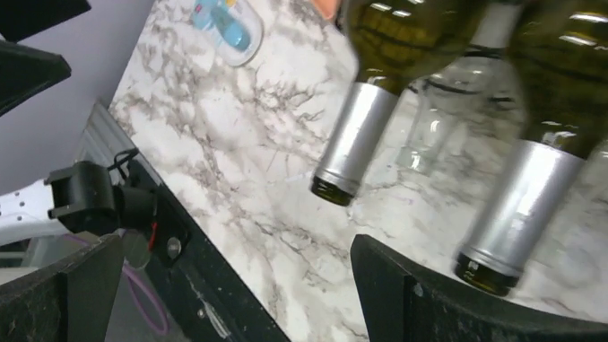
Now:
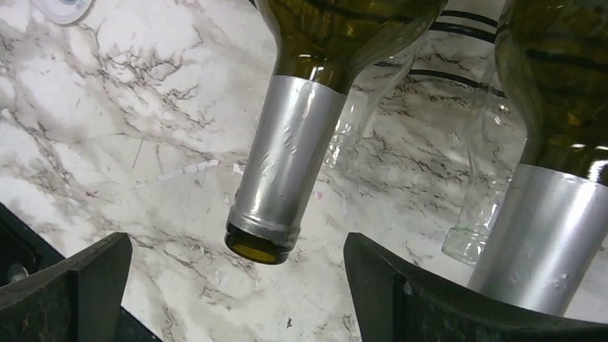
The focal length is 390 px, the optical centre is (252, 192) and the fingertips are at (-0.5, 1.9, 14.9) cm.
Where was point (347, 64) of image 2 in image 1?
[401, 75]
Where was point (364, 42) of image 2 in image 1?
[413, 62]
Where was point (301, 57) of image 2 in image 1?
[371, 71]
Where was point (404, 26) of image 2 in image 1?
[441, 51]
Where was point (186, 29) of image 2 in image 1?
[320, 68]
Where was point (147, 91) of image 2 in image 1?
[286, 114]
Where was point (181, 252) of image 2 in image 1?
[293, 240]
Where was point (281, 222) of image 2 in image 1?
[343, 176]
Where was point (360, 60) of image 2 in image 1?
[411, 73]
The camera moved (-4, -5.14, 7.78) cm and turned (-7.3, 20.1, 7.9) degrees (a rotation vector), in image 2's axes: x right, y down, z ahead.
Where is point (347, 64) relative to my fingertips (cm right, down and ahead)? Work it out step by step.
In image 1: (401, 75)
Lens distortion: small
Without the rotation = (401, 75) rotated by (7.3, -20.1, -7.9) degrees = (241, 17)
Parallax in x = 241 − 347 = -106 px
Pixels from centre = 241 − 252 = -11 px
Depth = (focal length × move right − pixels from centre × move ahead) / parallax = (390 × (-4) − (-11) × 7.78) / (-106) = (-1560 − (-85.58)) / (-106) = -1474.42 / (-106) = 13.9 cm
Right of the camera = (x − centre x) × depth / focal length = (347 − 252) × 13.9 / 390 = 3.4 cm
Down from the camera = (y − centre y) × depth / focal length = (64 − 192) × 13.9 / 390 = -4.6 cm
From the fingertips = (right, down, depth) − fingertips = (3.4, -4.6, 13.9) − (-0.5, 1.9, 14.9) = (3.9, -6.5, -1.0) cm
If I closed now, would that point be between the fingertips? no
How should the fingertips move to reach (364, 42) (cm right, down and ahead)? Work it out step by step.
In image 1: (413, 62)
Lens distortion: small
Without the rotation = (413, 62) rotated by (7.3, -20.1, -7.9) degrees = (251, 4)
Parallax in x = 251 − 364 = -113 px
Pixels from centre = 251 − 252 = -1 px
Depth = (focal length × move right − pixels from centre × move ahead) / parallax = (390 × (-4) − (-1) × 7.78) / (-113) = (-1560 − (-7.78)) / (-113) = -1552.22 / (-113) = 13.7 cm
Right of the camera = (x − centre x) × depth / focal length = (364 − 252) × 13.7 / 390 = 3.9 cm
Down from the camera = (y − centre y) × depth / focal length = (42 − 192) × 13.7 / 390 = -5.3 cm
From the fingertips = (right, down, depth) − fingertips = (3.9, -5.3, 13.7) − (-0.5, 1.9, 14.9) = (4.4, -7.2, -1.2) cm
If I closed now, would that point be between the fingertips? no
